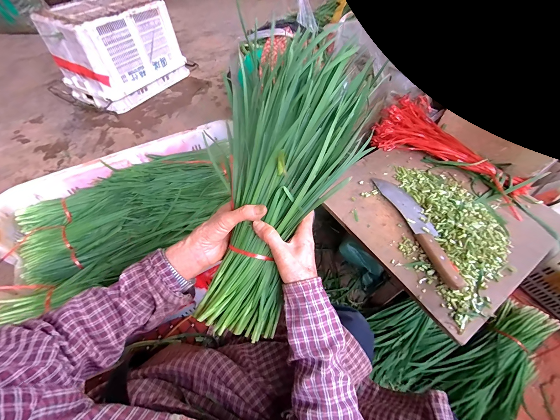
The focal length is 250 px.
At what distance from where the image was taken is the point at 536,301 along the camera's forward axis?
2.601 feet

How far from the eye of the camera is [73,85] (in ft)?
4.940

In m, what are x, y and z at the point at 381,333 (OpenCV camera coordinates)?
(0.285, 0.344, 0.688)

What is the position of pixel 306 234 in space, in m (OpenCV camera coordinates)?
(0.036, 0.034, 0.336)

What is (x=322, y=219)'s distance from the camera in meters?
0.983

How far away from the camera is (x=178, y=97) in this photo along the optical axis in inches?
64.21

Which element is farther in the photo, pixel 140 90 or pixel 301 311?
pixel 140 90

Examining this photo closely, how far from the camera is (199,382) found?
370 mm

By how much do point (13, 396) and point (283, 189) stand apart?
291mm

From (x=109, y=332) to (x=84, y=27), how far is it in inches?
61.95

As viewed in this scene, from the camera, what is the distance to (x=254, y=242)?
33.6 centimetres

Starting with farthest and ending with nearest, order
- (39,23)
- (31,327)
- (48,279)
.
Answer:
1. (39,23)
2. (48,279)
3. (31,327)

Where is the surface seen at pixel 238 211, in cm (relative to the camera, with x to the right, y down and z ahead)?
(-5.4, 0.1, 32.4)

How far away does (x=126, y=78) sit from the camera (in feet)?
4.739

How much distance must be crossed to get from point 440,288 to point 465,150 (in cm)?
39.8

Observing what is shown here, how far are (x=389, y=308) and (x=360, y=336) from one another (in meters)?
0.379

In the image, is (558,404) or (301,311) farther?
(558,404)

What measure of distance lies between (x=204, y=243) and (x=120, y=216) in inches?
17.40

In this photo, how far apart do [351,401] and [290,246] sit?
0.188m

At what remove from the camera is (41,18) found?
125.5 centimetres

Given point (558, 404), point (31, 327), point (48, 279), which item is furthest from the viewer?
point (558, 404)

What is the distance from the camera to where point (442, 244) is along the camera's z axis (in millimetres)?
520

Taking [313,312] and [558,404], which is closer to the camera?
[313,312]
